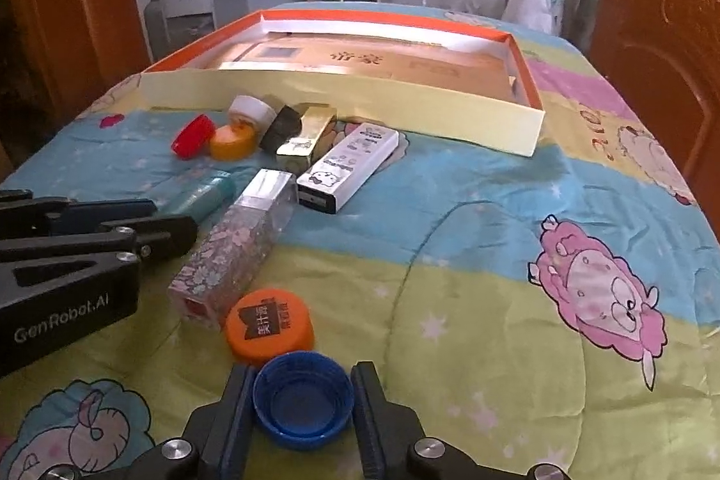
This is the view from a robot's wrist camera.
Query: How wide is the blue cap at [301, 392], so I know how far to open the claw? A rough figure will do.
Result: 28 millimetres or so.
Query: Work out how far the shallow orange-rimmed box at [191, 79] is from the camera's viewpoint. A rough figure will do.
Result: The camera is 265 millimetres from the shallow orange-rimmed box at [191, 79].
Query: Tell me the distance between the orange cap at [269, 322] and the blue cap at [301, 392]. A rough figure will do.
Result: Looks like 30 millimetres.
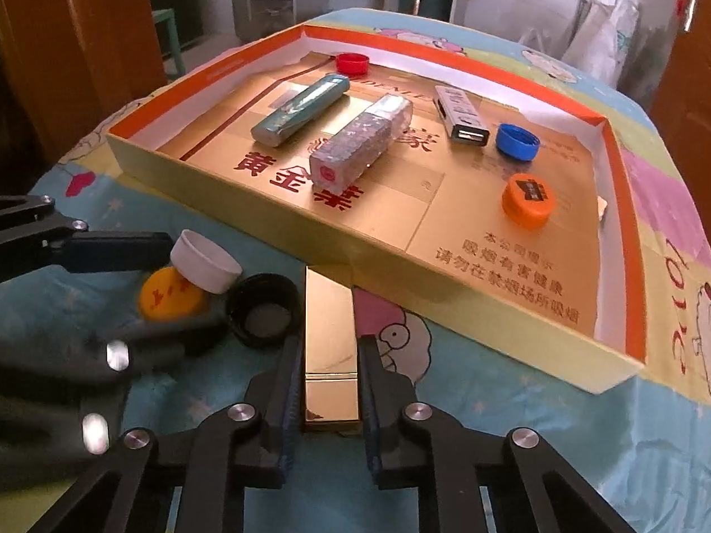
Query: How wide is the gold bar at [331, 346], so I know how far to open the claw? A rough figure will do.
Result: 17 millimetres or so.
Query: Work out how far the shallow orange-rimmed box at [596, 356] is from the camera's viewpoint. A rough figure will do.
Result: The camera is 96 millimetres from the shallow orange-rimmed box at [596, 356].
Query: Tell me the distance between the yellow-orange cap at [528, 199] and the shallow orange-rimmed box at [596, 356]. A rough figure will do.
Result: Looks like 92 millimetres.
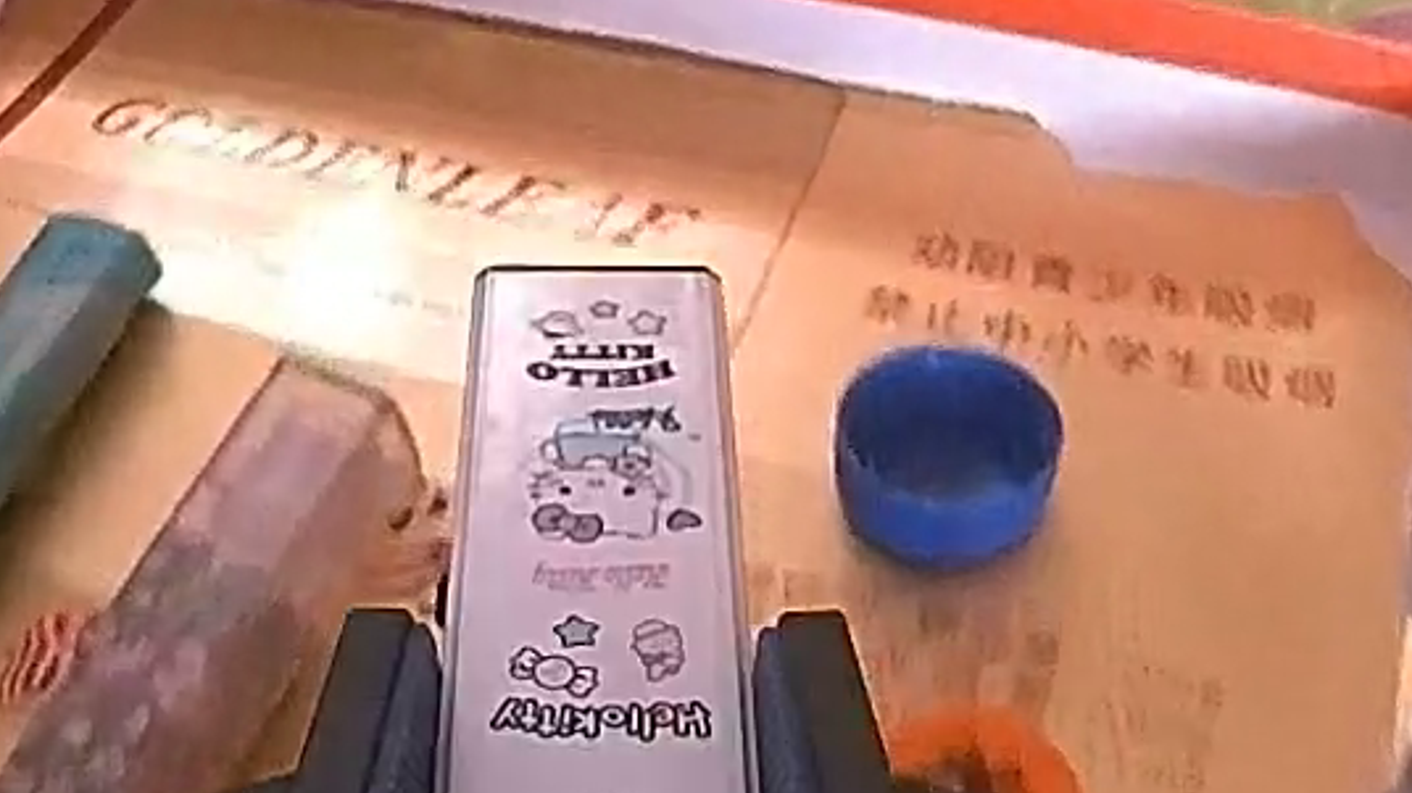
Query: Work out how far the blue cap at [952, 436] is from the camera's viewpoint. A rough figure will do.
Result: The camera is 215 millimetres from the blue cap at [952, 436].
